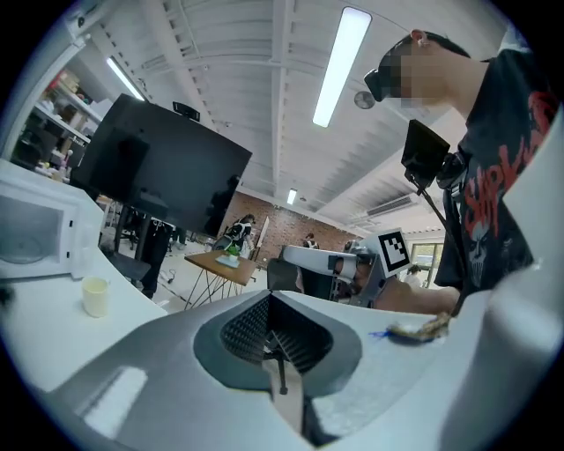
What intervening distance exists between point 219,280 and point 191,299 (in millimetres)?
793

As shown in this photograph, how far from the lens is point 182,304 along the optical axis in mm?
1242

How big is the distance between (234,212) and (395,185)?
4809mm

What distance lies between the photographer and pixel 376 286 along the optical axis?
0.141m

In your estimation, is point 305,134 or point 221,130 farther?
point 221,130

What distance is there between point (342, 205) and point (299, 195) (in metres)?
1.482

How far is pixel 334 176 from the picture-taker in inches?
110.43

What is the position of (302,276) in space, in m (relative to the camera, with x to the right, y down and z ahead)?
(0.029, 0.081, 0.205)

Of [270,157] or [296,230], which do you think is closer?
[270,157]

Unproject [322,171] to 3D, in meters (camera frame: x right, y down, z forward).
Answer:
(0.833, -1.206, 2.791)

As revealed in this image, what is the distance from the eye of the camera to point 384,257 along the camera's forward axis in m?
0.146

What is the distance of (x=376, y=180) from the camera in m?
2.297

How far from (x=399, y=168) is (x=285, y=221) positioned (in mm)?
3750

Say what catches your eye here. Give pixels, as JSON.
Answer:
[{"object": "microwave", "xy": [35, 233]}, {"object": "cup", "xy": [95, 297]}]

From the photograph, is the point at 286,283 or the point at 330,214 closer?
the point at 286,283

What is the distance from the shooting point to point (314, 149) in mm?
2218

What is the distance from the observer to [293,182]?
3807 mm

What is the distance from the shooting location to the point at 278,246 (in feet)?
15.583
